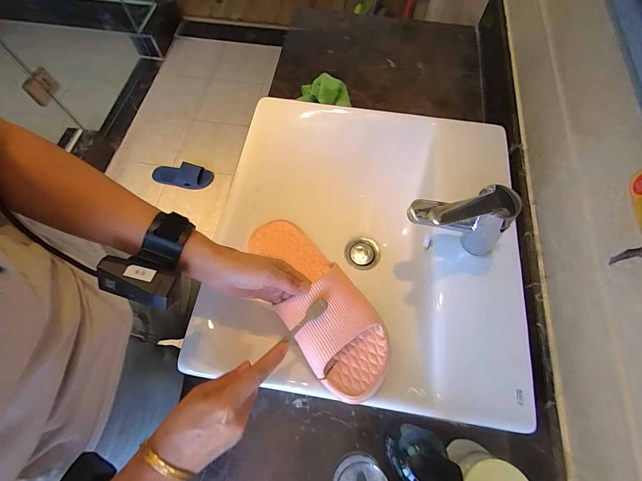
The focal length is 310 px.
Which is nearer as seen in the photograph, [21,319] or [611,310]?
[21,319]

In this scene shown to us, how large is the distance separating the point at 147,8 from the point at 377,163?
5.845ft

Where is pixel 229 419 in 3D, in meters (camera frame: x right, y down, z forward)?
(-0.080, 0.157, 0.274)

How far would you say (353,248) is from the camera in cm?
55.8

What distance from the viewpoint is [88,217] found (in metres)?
0.290

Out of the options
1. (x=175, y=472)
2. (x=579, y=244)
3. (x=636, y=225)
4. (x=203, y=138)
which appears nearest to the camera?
(x=175, y=472)

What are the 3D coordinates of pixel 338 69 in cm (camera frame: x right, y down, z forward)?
(4.2, -41.1, 75.2)

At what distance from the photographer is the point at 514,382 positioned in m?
0.382

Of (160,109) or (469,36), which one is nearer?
(469,36)

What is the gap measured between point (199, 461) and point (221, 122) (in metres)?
1.513

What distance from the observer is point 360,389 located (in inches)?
13.91

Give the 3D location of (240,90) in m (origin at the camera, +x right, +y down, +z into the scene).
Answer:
(-0.408, -0.767, 1.596)

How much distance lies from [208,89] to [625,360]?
1.790 meters

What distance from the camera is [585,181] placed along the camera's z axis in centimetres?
41.3

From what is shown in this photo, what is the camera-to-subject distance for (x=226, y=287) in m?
0.340

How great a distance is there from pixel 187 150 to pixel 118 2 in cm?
89.9

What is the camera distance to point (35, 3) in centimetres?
169.8

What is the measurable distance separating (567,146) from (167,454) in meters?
0.616

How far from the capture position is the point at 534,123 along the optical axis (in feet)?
1.771

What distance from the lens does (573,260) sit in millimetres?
415

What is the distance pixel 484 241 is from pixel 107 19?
223.7cm

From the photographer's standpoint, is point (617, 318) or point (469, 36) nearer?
point (617, 318)

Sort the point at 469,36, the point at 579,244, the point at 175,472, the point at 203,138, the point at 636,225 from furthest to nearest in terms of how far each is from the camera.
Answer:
the point at 203,138, the point at 469,36, the point at 579,244, the point at 636,225, the point at 175,472
